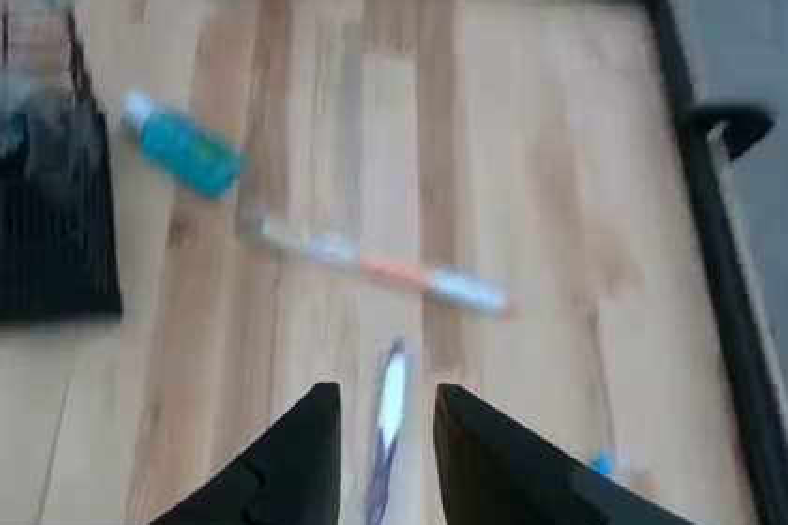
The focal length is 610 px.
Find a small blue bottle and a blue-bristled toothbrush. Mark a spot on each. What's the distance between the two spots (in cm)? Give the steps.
Small blue bottle: at (199, 158), depth ~ 41.0 cm
Blue-bristled toothbrush: at (394, 383), depth ~ 39.3 cm
Difference across the image ~ 19.8 cm
Depth difference = 41.0 - 39.3 = 1.7 cm
Straight-line distance = sqrt(difference across the image**2 + depth difference**2) = sqrt(19.8**2 + 1.7**2) = 19.9 cm
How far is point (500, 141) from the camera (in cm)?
48.3
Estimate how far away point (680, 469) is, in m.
0.403
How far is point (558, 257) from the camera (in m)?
0.450
